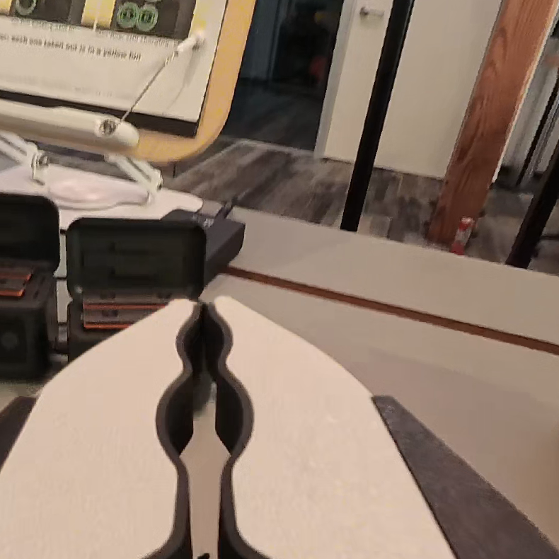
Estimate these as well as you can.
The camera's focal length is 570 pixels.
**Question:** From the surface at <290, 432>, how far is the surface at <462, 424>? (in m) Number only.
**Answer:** 0.28

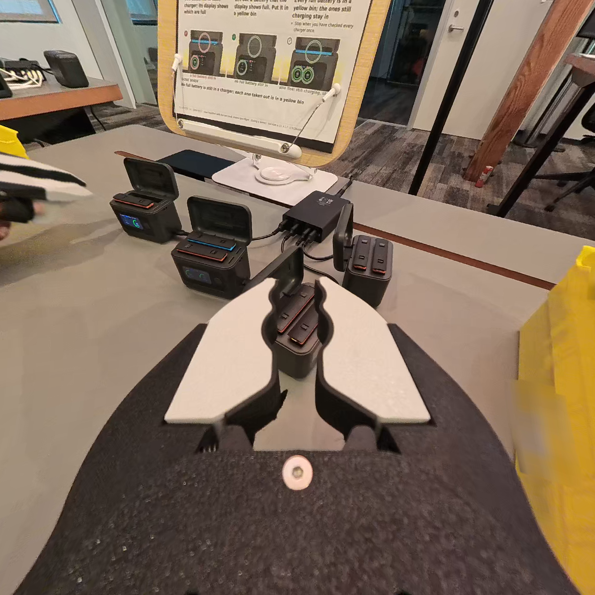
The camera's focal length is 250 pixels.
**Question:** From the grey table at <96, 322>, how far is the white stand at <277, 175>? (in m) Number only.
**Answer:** 0.40

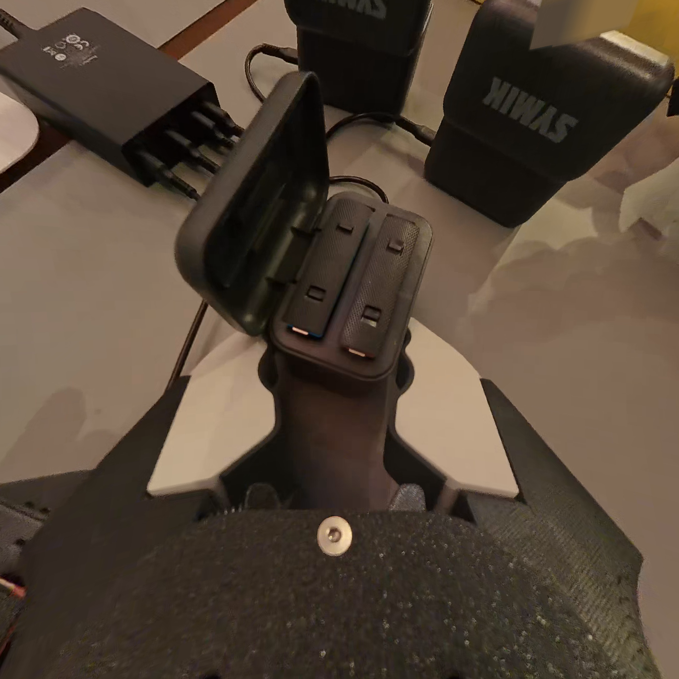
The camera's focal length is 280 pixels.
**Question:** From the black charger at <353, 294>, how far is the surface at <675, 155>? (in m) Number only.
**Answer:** 0.31

